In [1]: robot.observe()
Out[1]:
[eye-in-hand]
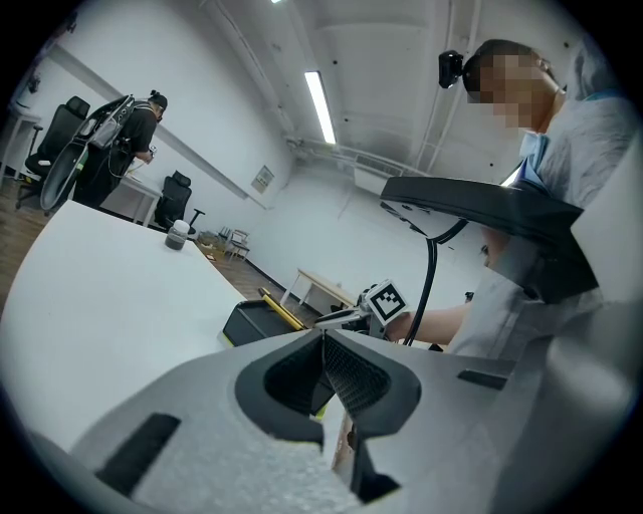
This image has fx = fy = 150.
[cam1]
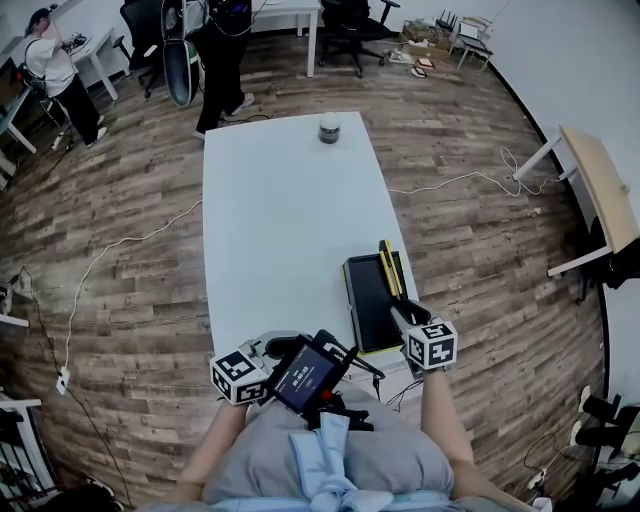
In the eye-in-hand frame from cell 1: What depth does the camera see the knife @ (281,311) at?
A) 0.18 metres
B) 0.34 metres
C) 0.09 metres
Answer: B
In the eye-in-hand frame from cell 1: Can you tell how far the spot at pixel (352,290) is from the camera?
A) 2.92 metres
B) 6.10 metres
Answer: A
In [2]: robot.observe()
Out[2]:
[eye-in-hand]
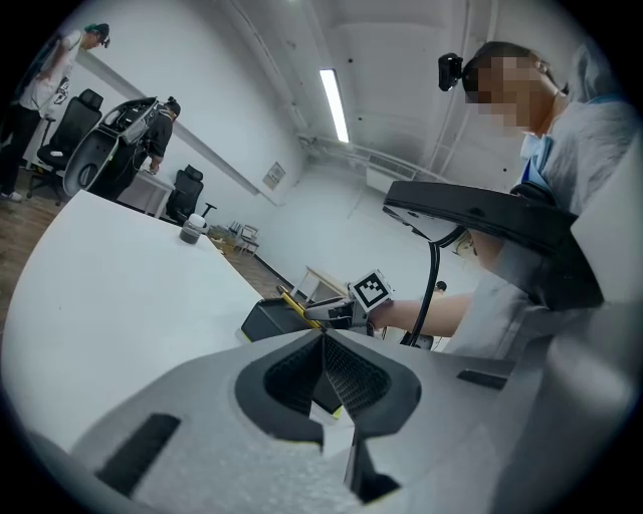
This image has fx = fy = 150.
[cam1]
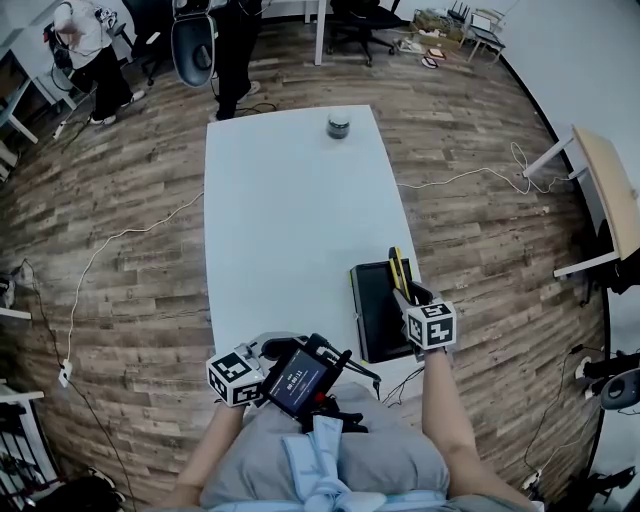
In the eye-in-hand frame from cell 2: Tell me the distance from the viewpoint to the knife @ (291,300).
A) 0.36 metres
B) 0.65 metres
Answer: A
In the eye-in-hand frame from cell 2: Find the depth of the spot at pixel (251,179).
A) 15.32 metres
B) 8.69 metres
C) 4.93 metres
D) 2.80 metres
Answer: D
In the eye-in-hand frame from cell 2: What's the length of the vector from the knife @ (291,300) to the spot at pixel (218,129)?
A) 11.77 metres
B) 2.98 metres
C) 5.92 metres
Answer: B
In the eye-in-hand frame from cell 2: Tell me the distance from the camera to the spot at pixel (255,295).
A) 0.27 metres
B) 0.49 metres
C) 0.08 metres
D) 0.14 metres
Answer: B
